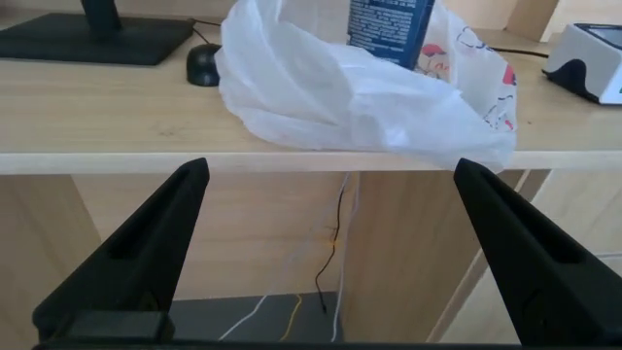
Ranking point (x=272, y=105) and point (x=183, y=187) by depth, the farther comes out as point (x=272, y=105).
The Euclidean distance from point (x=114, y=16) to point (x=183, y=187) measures 46 centimeters.
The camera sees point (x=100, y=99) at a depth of 30 centimeters.
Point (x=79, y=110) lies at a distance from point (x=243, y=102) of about 15 centimeters.
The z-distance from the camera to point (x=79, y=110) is 29 centimeters.
